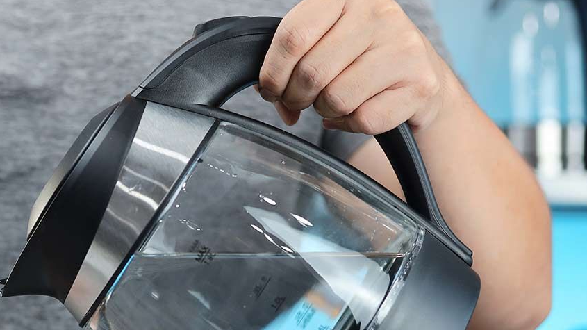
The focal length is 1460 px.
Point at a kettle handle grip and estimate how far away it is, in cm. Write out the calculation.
Pixel: (240, 66)
Opposite edges: (180, 47), (472, 253)
Size in the image = sqrt((472 - 180)^2 + (253 - 47)^2) = 357 px
Physical size ≈ 17.2 cm
Depth = focal length * physical size / size in the image = 1460 * 17.2 / 357 = 70.3 cm
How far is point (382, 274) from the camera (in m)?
0.711
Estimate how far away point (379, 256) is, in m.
0.717
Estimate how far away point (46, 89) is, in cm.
94.7
